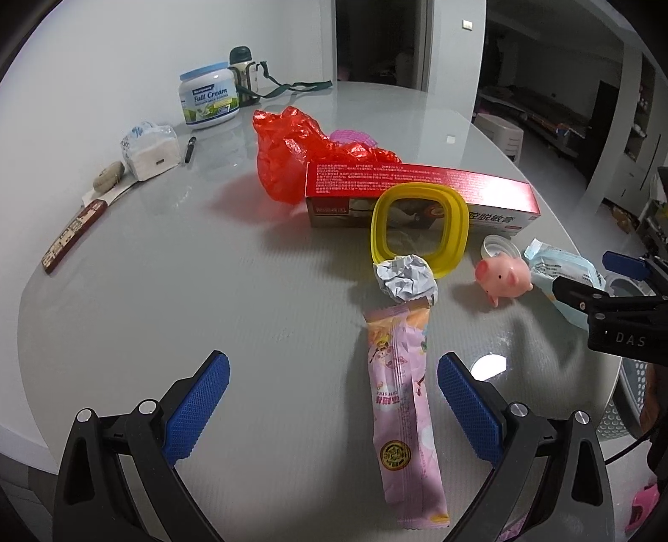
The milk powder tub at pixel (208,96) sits 0.437 meters from the camera.
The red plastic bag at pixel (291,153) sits 0.201 meters from the camera.
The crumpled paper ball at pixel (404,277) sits 0.168 meters from the camera.
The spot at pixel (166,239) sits 0.233 meters from the camera.
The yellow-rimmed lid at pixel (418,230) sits 0.226 meters from the camera.
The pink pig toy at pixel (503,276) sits 0.154 meters from the camera.
